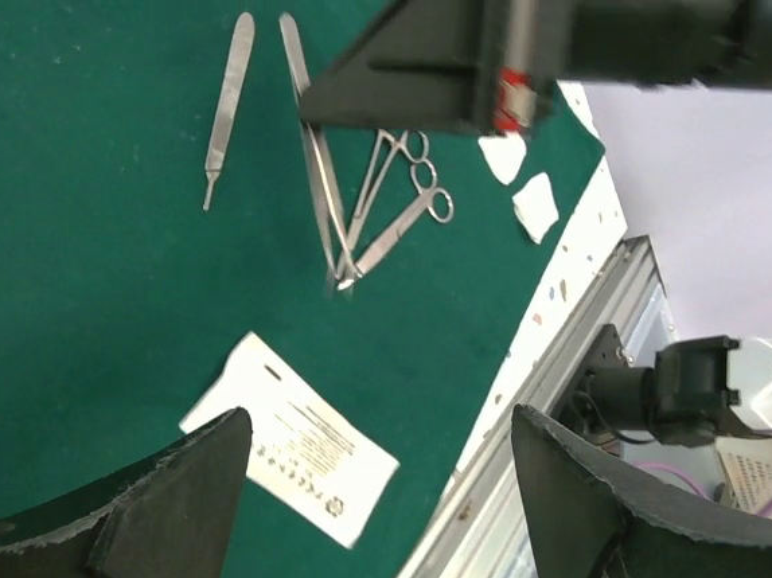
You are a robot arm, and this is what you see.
Please report the left/right offset of the cloth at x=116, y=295 from the gripper.
12.1 centimetres to the left
Along the gripper's axis, how far is the cloth ahead of the jaws?
around 8.3 centimetres
